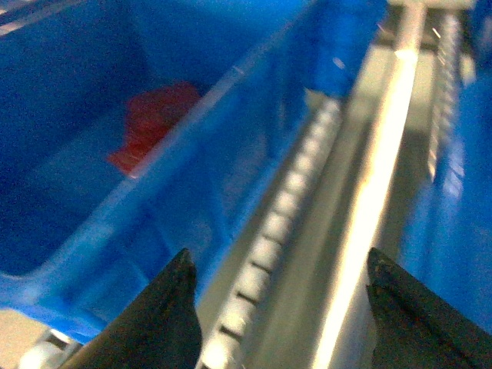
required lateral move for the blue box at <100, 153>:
Left
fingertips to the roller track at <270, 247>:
0.251 meters
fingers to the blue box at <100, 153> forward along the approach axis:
0.347 meters
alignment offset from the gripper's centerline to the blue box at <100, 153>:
Left by 0.231 meters, down by 0.113 meters
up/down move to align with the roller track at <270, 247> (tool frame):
Down by 0.160 meters
